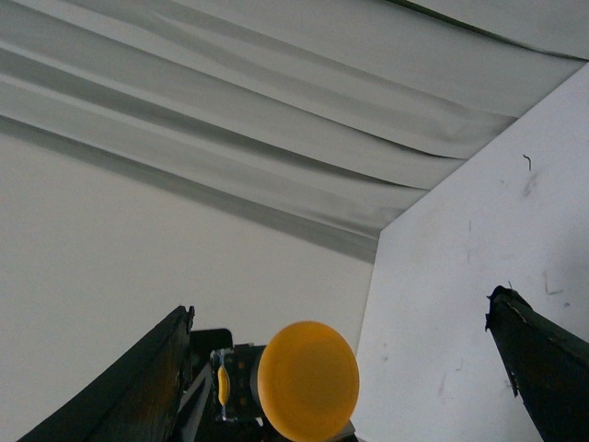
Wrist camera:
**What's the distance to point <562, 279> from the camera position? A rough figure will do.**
Point <562, 279> sits about 0.37 meters away.

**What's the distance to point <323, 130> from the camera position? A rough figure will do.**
Point <323, 130> sits about 0.62 meters away.

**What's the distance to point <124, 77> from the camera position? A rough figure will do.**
Point <124, 77> sits about 0.60 meters away.

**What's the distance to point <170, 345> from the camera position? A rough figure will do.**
Point <170, 345> sits about 0.09 meters away.

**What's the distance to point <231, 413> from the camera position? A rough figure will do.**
Point <231, 413> sits about 0.14 meters away.

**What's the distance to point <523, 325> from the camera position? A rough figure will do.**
Point <523, 325> sits about 0.08 meters away.

